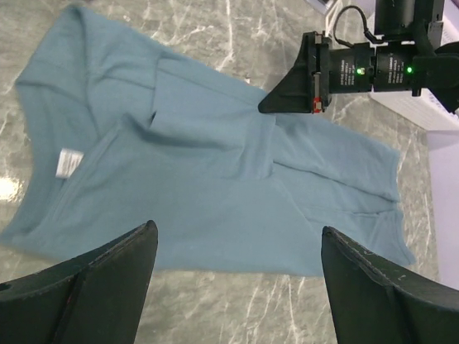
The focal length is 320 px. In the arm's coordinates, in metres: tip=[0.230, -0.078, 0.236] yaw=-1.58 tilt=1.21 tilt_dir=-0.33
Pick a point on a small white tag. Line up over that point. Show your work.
Small white tag: pixel (69, 162)
Where the gripper would land: (102, 247)
Offset right in the image ≈ -0.040 m
Offset up in the image ≈ 0.081 m
Image right, in the arm's axes = (cos(yaw), sin(yaw)) = (cos(-1.58), sin(-1.58)) = (-0.009, -1.000)
Image up, in the arm's axes = (-sin(yaw), cos(yaw)) = (1.000, -0.009)
Move = offset right * image right + offset up * image up = -0.040 * (-0.009, -1.000) + 0.081 * (1.000, -0.009) = (0.081, 0.039) m
Target = tip + move = (0.230, -0.078) + (0.081, 0.039) = (0.311, -0.039) m
Distance to move = sqrt(0.081^2 + 0.039^2) = 0.090 m
Lined up to begin with (within 0.02 m)? 0.090 >= 0.02, so no
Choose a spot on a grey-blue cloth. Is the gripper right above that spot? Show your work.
Grey-blue cloth: pixel (240, 185)
Where the gripper would land: (102, 247)
Offset right in the image ≈ 0.166 m
Offset up in the image ≈ 0.090 m
Image right, in the arm's axes = (cos(yaw), sin(yaw)) = (cos(-1.58), sin(-1.58)) = (-0.009, -1.000)
Image up, in the arm's axes = (-sin(yaw), cos(yaw)) = (1.000, -0.009)
Move = offset right * image right + offset up * image up = 0.166 * (-0.009, -1.000) + 0.090 * (1.000, -0.009) = (0.089, -0.167) m
Target = tip + move = (0.230, -0.078) + (0.089, -0.167) = (0.319, -0.245) m
Distance to move = sqrt(0.089^2 + (-0.167)^2) = 0.189 m
Lined up (within 0.02 m)? 0.189 >= 0.02, so no
